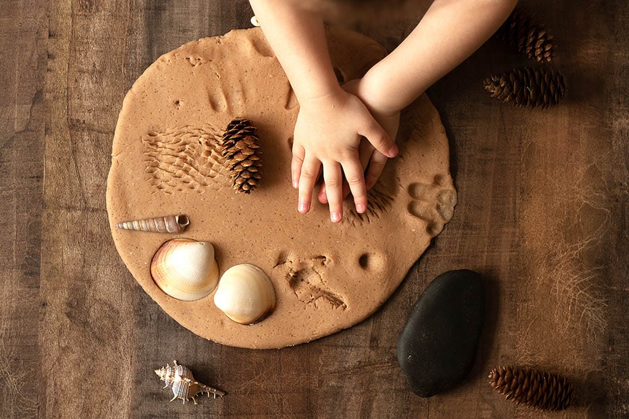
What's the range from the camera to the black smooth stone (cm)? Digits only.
73.3
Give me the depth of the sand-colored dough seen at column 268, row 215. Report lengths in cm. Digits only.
72.7
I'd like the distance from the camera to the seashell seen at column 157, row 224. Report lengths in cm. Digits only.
71.6
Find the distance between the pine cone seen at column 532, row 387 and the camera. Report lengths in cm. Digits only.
73.2
